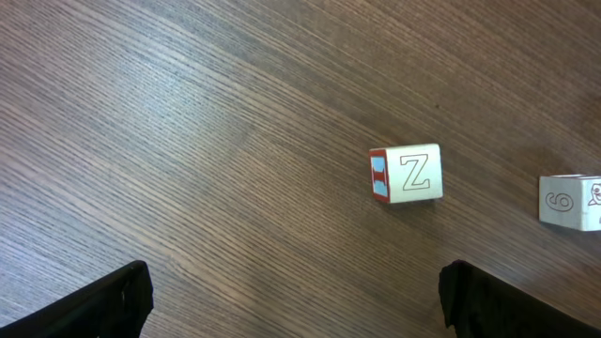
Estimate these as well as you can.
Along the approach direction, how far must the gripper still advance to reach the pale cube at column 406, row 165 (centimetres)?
7.7 cm.
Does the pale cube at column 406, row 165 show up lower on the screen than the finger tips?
No.
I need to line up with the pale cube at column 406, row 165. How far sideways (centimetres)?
5.6 cm to the right.
